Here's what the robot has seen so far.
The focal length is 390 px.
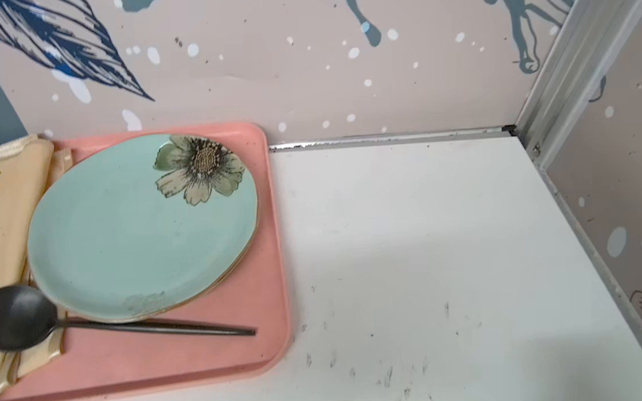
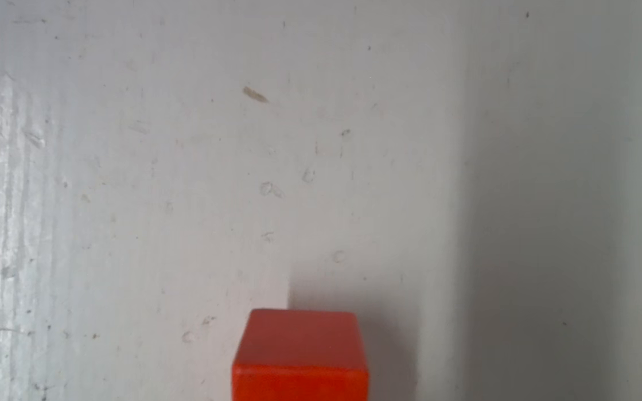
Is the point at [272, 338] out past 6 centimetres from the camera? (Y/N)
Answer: Y
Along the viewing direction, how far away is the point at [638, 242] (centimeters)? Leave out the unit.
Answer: 15.5
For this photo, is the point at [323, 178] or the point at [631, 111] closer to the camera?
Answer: point at [323, 178]
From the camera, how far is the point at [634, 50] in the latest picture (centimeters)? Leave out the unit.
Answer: 16.0
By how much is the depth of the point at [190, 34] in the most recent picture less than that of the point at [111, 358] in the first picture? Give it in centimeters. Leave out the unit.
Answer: 14.4
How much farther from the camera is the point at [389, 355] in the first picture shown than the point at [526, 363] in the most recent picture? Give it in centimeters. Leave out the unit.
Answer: 14.3
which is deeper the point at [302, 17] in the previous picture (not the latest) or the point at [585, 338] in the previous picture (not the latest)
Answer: point at [302, 17] in the previous picture (not the latest)
